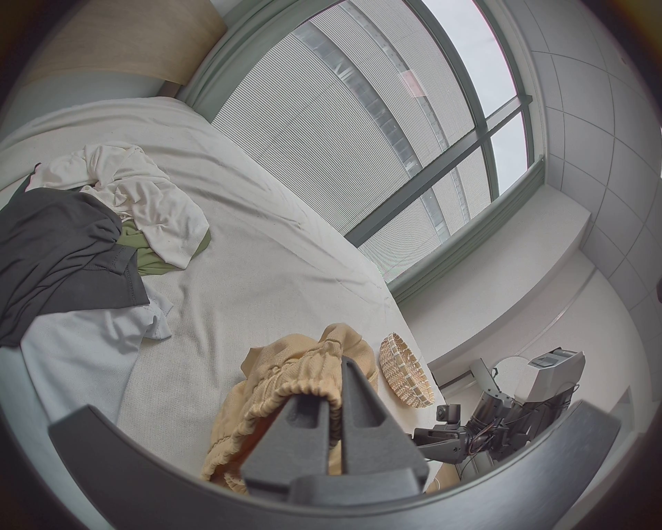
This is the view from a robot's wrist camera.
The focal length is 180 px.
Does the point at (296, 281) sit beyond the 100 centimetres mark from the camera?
No
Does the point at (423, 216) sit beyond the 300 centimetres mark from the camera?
No
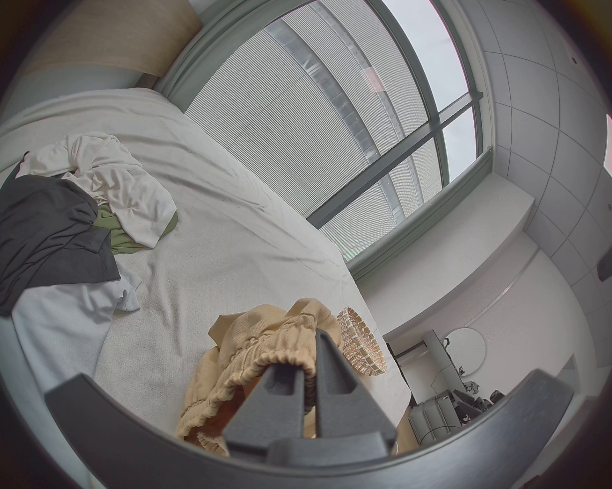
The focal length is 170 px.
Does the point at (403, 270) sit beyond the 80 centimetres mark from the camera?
Yes
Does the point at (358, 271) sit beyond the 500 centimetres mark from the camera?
No
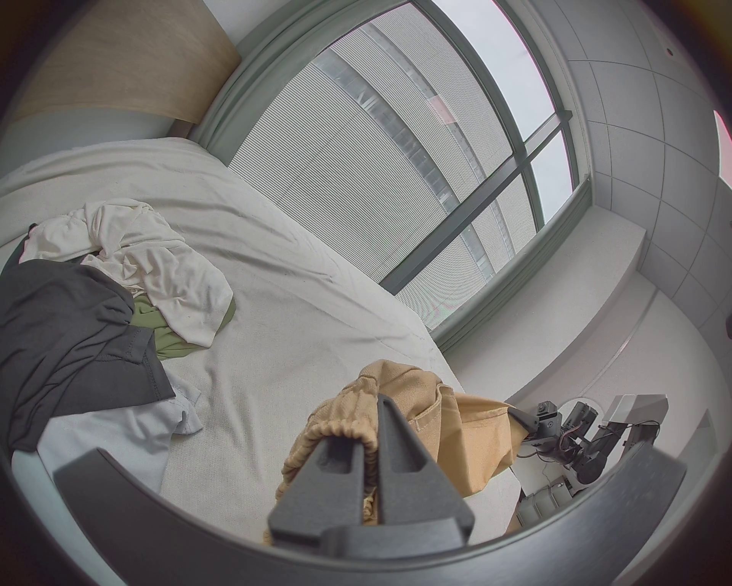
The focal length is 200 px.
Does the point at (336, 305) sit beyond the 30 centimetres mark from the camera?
Yes
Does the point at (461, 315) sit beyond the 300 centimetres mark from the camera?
No
